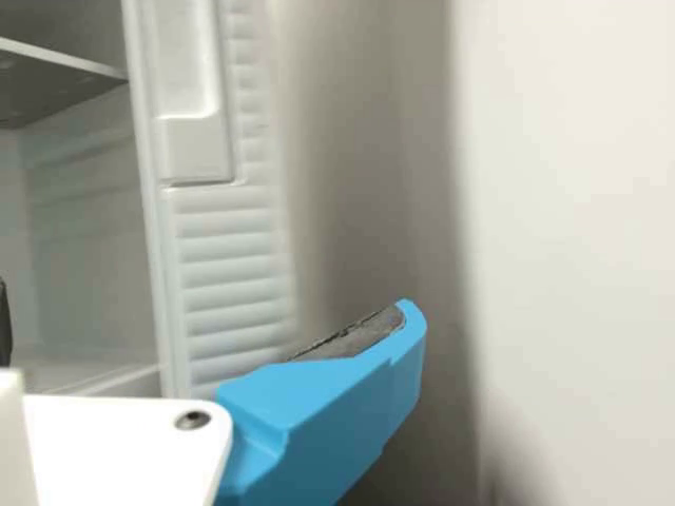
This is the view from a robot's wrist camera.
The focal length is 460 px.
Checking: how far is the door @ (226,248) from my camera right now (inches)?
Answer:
5.8 inches.
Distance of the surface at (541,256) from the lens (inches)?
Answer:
7.2 inches.
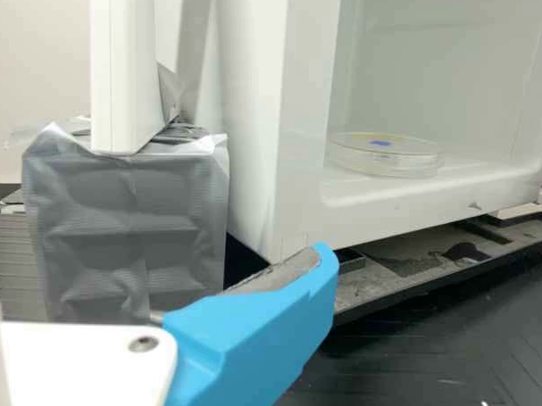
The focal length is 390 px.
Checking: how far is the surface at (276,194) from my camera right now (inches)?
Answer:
8.0 inches.
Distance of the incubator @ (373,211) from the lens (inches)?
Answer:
9.7 inches.
